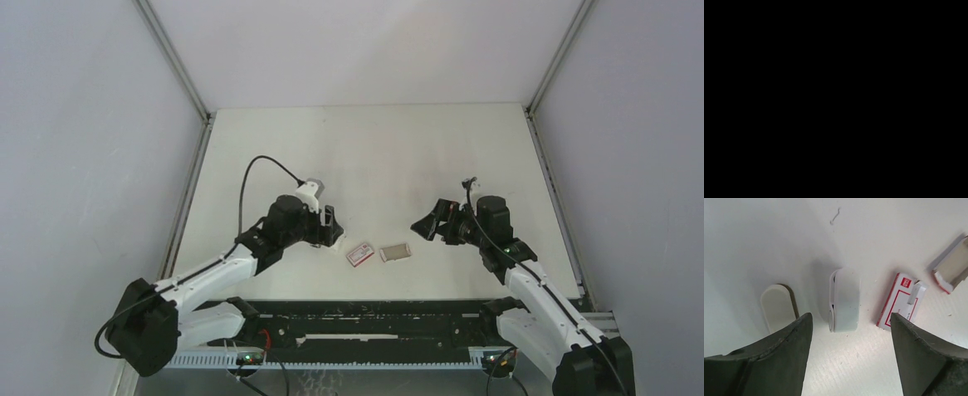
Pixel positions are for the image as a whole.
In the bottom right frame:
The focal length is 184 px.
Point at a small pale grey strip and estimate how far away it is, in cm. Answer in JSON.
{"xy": [915, 294], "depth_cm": 20.9}
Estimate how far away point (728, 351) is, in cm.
17.4
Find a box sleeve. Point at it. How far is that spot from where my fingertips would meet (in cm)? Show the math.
Where the fingertips would meet: pixel (851, 317), depth ≈ 14.9 cm
Box sleeve: pixel (898, 302), depth ≈ 20.4 cm
Ahead = object depth − fingertip depth = 20.4 − 14.9 = 5.5 cm
Right of the fingertips ≈ 5.1 cm
Down from the fingertips ≈ -0.9 cm
Distance = √(ahead² + right² + down²) = √(5.5² + 5.1² + (-0.9)²) = 7.6 cm
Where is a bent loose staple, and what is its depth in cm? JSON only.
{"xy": [835, 216], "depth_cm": 19.8}
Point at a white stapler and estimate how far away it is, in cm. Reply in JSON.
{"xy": [844, 300], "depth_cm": 17.0}
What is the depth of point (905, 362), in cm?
10.9
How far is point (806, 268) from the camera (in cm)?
19.1
